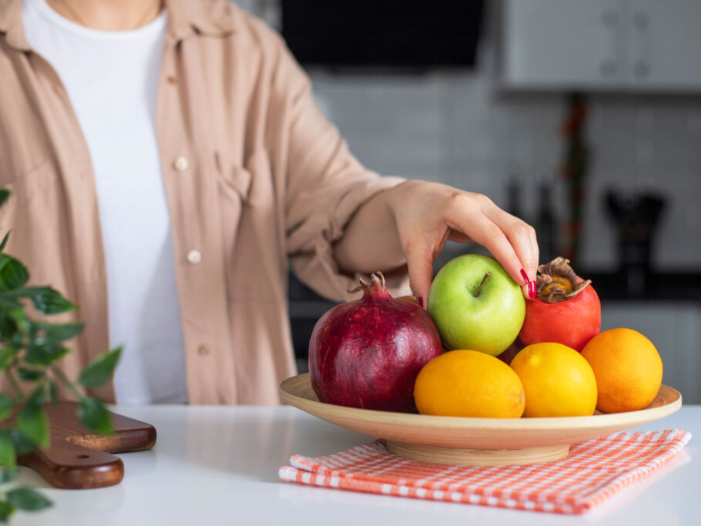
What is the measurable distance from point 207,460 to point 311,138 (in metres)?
0.71

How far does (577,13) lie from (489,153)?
624mm

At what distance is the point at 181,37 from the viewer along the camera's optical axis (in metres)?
1.26

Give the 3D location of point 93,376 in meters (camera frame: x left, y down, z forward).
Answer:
(0.12, 0.05, 0.36)

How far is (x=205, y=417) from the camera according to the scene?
35.4 inches

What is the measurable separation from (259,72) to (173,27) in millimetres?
157

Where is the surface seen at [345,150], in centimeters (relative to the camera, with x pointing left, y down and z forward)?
(1, -19, 132)

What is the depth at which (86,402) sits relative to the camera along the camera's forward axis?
1.21 feet

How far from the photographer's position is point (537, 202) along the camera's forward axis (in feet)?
10.5

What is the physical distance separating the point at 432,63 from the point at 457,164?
0.43 meters

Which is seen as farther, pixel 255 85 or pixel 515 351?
pixel 255 85

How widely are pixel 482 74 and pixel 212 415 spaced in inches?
99.9

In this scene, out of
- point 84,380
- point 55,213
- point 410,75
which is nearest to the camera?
point 84,380

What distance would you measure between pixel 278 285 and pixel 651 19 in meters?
2.26

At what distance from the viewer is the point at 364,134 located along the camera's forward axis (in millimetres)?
3171

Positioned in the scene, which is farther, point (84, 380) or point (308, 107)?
point (308, 107)

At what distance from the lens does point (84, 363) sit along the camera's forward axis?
124 centimetres

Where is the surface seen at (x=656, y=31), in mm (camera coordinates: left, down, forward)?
(-1145, -863, 2946)

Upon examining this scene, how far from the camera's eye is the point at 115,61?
1252mm

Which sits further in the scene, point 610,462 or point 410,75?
point 410,75

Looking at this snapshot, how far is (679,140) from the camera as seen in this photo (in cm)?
324

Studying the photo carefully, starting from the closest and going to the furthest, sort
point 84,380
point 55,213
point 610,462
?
point 84,380 → point 610,462 → point 55,213

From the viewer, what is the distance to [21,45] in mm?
1180
